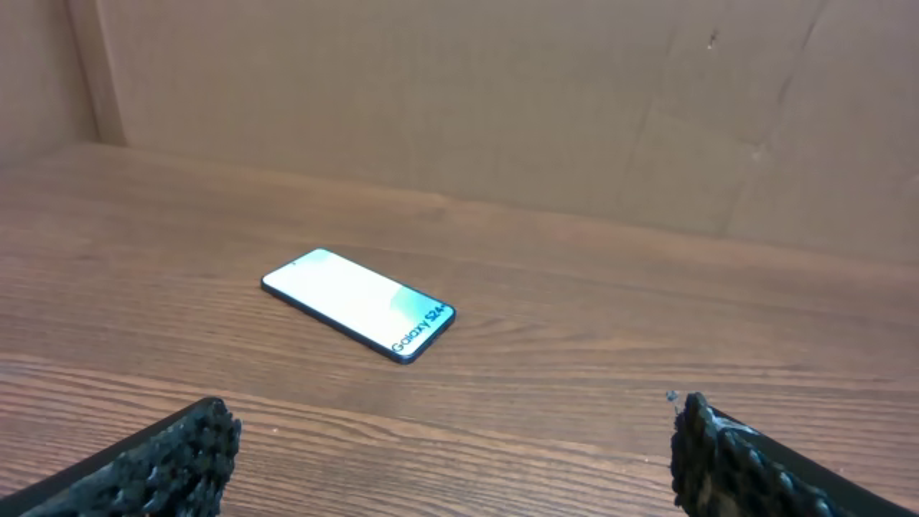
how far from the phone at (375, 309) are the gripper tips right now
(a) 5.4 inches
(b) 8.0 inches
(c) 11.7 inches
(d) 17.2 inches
(c) 11.7 inches
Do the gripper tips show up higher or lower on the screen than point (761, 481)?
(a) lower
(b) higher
(b) higher
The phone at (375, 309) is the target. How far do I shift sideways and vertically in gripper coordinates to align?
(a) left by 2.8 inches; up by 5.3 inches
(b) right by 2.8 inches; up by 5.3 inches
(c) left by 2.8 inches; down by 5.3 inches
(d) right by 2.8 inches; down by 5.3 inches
(c) left by 2.8 inches; down by 5.3 inches
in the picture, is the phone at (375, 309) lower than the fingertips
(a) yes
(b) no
(b) no
